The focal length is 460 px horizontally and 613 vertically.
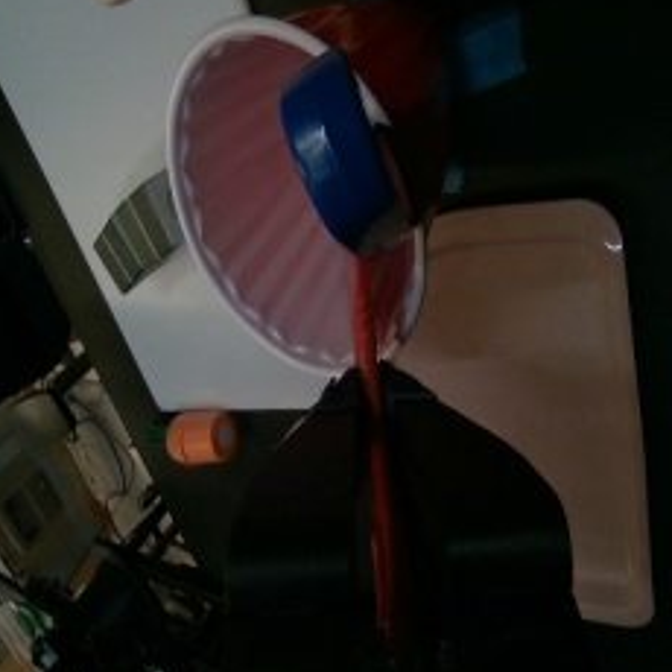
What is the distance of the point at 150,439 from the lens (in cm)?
54.5

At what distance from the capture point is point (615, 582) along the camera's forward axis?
0.958ft

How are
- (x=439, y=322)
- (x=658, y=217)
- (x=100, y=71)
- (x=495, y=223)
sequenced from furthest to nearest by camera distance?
(x=100, y=71) → (x=439, y=322) → (x=495, y=223) → (x=658, y=217)

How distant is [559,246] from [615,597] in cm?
19.2

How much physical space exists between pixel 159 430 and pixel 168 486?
8.7 cm

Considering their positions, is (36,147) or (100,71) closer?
(100,71)

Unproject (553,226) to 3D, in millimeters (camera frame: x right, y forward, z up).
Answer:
(108, 222, 41)

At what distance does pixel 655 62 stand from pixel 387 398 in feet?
0.53

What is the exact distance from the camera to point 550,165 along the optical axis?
214 mm

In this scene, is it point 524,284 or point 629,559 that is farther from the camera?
point 629,559

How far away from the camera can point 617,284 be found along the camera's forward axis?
217mm

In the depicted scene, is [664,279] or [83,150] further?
[83,150]

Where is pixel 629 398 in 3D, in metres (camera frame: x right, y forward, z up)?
(0.157, 0.237, -0.025)

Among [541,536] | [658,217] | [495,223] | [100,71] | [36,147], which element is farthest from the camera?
[36,147]

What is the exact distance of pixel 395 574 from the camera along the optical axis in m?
0.10

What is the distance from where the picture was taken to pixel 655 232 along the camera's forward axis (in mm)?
203

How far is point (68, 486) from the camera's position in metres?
2.40

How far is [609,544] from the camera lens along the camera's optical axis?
28.3cm

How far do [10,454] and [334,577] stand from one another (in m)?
2.68

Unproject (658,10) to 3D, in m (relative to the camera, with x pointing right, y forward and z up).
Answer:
(0.125, 0.172, 0.095)

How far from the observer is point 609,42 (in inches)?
7.23

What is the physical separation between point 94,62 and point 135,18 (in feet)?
0.18

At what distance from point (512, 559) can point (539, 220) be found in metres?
0.18
